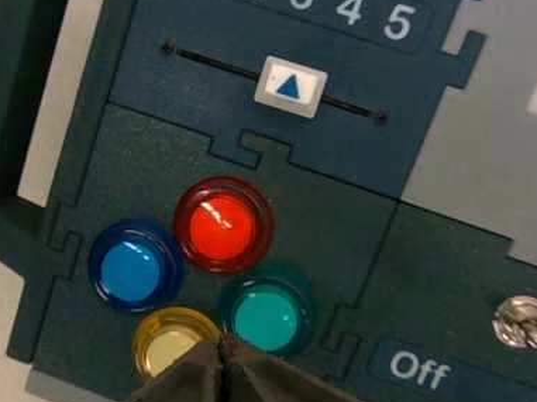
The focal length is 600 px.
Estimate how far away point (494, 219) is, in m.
0.187
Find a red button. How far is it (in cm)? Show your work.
Position in the image: (224, 223)
Opposite edges: (173, 215), (272, 235)
Span in the image = sqrt((272 - 173)^2 + (235 - 215)^2) = 101 px
Real span: about 3.3 cm
Depth = focal length * real span / span in the image = 600 * 3.3 / 101 = 19.6 cm
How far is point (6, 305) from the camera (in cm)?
31.3
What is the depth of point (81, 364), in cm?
21.8
